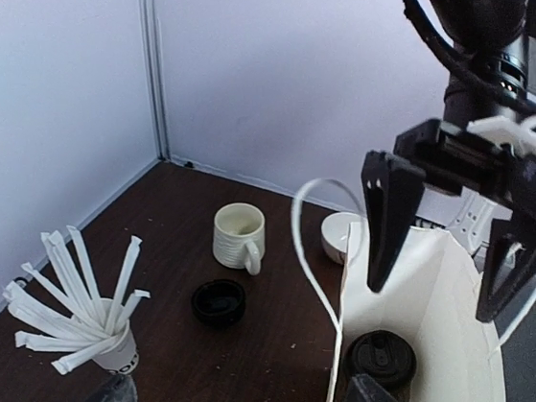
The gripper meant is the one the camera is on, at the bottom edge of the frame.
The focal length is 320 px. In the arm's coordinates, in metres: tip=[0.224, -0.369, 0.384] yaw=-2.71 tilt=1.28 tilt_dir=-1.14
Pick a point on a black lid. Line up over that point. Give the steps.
Black lid: pixel (379, 354)
Where the gripper would land: below the picture
Gap right in the picture: about 0.162 m
Gap up in the picture: about 0.119 m
Picture right, in the arm's axes = (cos(yaw), sin(yaw)) = (cos(-2.71), sin(-2.71)) = (-0.908, -0.418)
Picture up, in the arm's axes = (-sin(yaw), cos(yaw)) = (0.418, -0.908)
Move = gap right * picture right + gap up * picture up = 0.162 * (-0.908, -0.418) + 0.119 * (0.418, -0.908) = (-0.097, -0.176) m
Target = tip + move = (0.224, -0.369) + (-0.097, -0.176) = (0.127, -0.545) m
Distance to move = sqrt((-0.097)^2 + (-0.176)^2) = 0.201 m
Lined up to begin with (within 0.02 m)? 0.201 >= 0.02, so no
